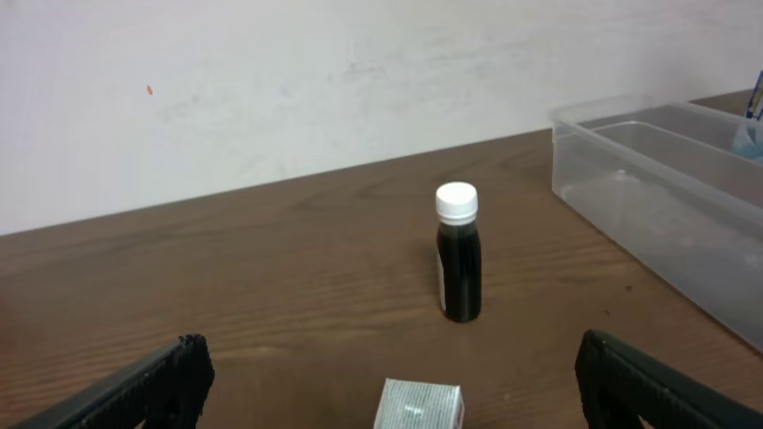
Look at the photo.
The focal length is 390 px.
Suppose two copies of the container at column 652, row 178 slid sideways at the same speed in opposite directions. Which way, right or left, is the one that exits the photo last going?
Left.
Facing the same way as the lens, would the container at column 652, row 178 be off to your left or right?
Right.
